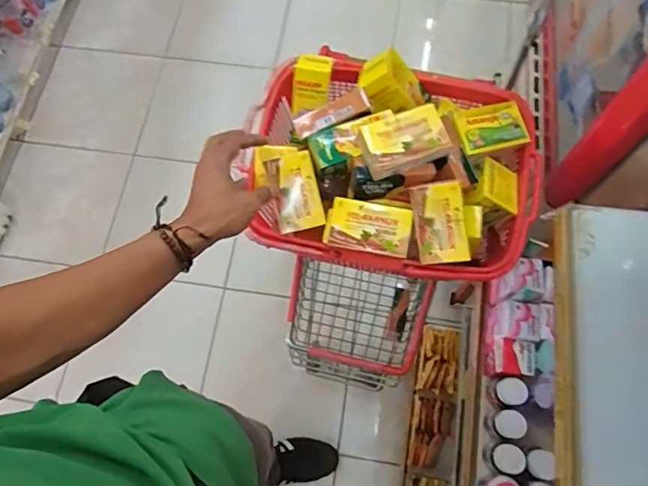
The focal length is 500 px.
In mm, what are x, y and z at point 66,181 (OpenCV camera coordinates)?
(-868, -208, 1671)

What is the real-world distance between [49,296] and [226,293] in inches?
41.66

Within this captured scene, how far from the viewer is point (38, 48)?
168.3 centimetres

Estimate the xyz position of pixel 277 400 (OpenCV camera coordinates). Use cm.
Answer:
(-13.5, 46.0, 145.3)

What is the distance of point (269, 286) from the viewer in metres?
1.50

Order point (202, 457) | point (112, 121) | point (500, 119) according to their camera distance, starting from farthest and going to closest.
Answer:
point (112, 121) > point (500, 119) > point (202, 457)

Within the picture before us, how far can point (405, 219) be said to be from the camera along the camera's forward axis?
0.64 metres

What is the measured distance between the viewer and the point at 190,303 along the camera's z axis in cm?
148.1

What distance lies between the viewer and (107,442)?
38.3cm

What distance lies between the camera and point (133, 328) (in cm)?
144.5

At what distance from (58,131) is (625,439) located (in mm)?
1876

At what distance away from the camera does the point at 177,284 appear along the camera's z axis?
146.5 cm

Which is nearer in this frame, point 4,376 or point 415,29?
point 4,376

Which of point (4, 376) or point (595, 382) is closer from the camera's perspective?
point (4, 376)

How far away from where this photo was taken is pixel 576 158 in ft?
2.41

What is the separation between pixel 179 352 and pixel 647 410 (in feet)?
4.02

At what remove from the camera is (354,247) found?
652 mm

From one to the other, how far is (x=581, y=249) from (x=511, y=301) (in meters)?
0.22

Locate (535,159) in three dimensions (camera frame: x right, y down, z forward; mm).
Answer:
(305, -120, 714)

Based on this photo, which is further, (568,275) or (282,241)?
(282,241)

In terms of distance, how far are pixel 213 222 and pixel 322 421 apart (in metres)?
1.03

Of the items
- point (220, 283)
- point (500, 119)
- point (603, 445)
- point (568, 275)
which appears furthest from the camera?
point (220, 283)

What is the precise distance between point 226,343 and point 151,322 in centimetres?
22.8
